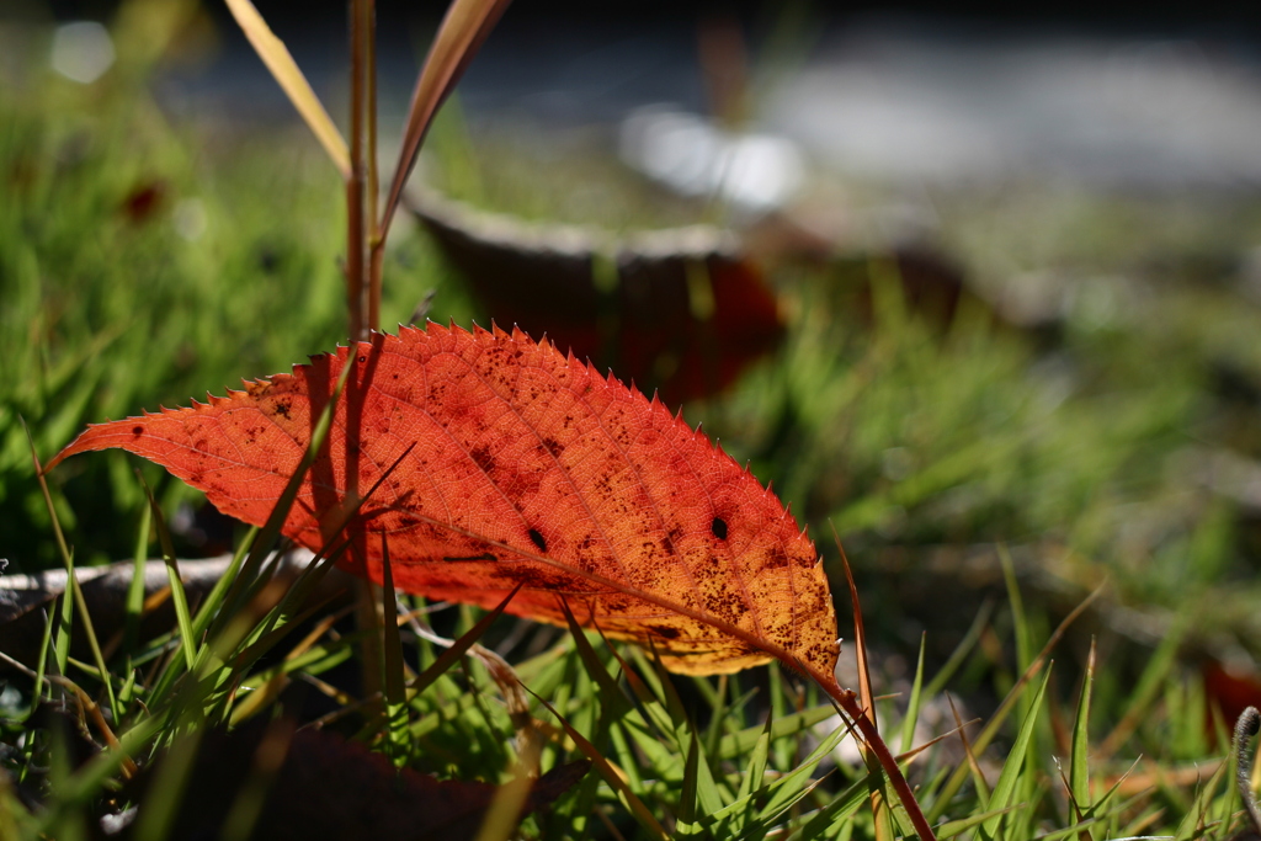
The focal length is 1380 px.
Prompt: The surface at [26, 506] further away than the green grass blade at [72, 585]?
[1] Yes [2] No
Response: 1

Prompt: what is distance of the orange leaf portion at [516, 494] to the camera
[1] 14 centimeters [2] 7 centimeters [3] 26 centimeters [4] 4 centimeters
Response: 1

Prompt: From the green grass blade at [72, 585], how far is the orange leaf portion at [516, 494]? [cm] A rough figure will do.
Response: 5 centimeters

